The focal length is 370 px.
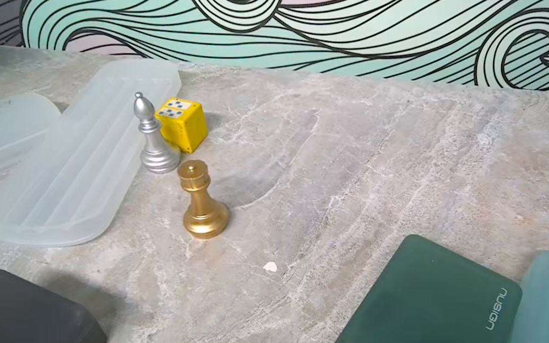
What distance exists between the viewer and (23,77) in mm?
465

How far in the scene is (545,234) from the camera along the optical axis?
22.4 cm

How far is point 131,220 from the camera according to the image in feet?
0.875

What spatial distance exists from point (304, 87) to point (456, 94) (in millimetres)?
148

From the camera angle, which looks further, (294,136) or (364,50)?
(364,50)

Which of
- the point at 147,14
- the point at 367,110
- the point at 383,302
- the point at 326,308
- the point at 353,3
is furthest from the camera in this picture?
the point at 147,14

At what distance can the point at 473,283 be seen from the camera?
181 mm

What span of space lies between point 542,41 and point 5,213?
50.4 centimetres

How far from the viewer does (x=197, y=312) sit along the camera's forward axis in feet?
0.689

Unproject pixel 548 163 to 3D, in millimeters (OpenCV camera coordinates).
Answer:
(220, -6, 277)

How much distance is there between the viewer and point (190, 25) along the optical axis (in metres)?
0.470

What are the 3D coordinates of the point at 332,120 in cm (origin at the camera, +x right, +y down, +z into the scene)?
(5.5, -4.2, 34.2)

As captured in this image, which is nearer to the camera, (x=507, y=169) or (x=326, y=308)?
(x=326, y=308)

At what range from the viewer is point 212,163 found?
1.015 ft

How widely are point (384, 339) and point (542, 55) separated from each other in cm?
37.7

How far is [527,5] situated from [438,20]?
3.36 inches

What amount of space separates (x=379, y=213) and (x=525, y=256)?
0.313 ft

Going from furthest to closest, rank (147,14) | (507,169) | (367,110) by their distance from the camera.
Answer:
(147,14) > (367,110) > (507,169)

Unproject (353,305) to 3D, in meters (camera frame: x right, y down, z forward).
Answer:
(0.047, 0.072, 0.203)

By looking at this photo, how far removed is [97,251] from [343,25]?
0.328 meters

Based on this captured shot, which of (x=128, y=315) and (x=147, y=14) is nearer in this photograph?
(x=128, y=315)

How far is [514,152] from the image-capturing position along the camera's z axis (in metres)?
0.290

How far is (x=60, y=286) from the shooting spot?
0.234 m
